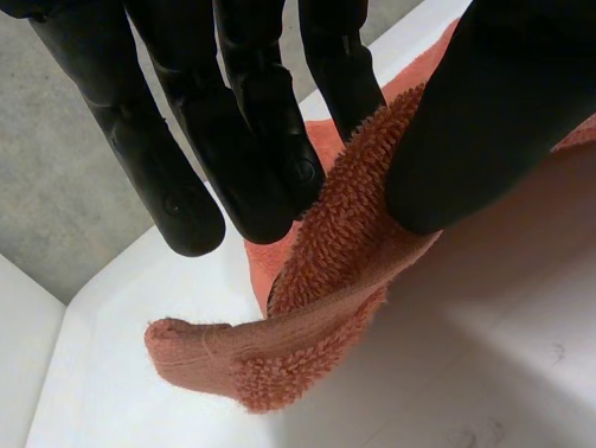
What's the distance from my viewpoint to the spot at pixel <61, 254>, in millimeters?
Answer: 643 millimeters
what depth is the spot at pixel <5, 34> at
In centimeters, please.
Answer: 56.3 centimeters
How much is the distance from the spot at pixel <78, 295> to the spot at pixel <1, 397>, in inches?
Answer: 8.7 inches
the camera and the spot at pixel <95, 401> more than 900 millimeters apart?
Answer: No
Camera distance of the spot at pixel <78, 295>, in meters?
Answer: 0.637 meters
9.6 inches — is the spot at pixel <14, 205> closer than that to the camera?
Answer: No
